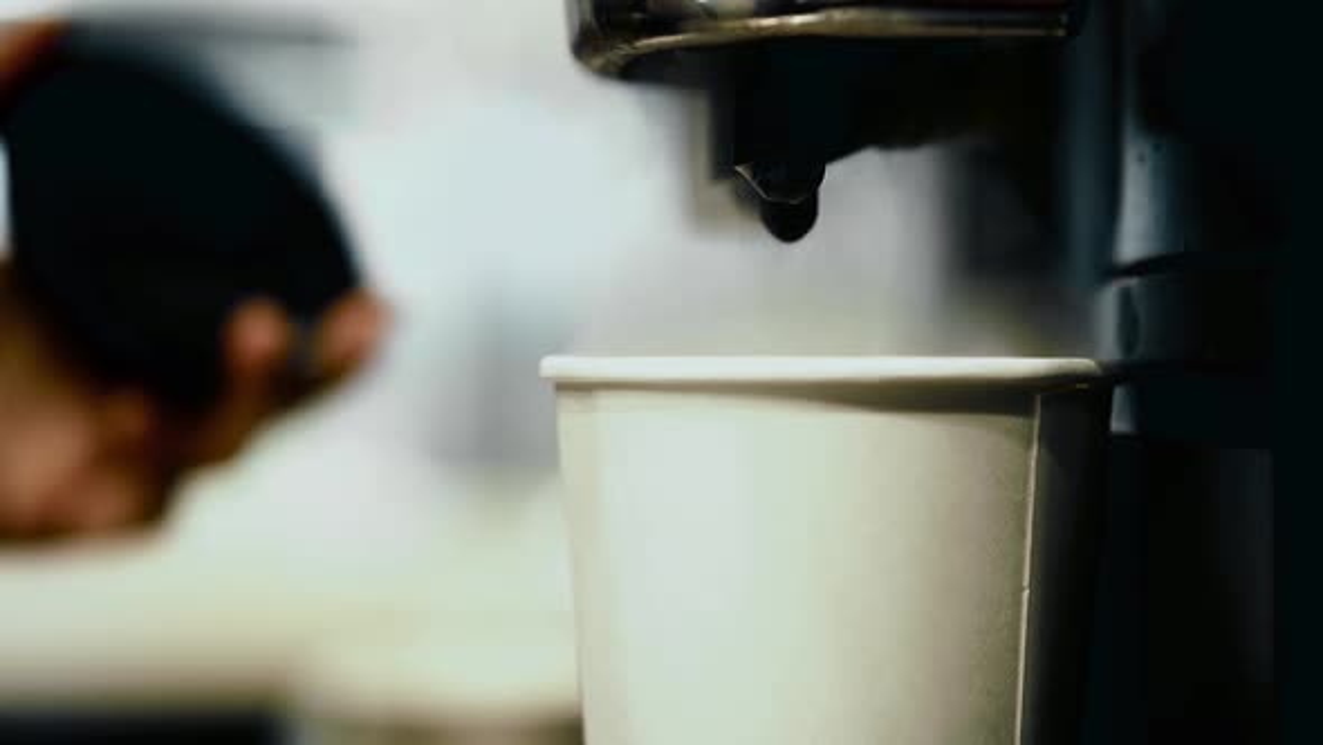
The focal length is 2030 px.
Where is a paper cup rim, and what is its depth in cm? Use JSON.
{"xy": [824, 373], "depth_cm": 28.7}
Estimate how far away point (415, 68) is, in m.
0.41
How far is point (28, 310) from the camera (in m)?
0.41
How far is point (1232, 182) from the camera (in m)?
0.32
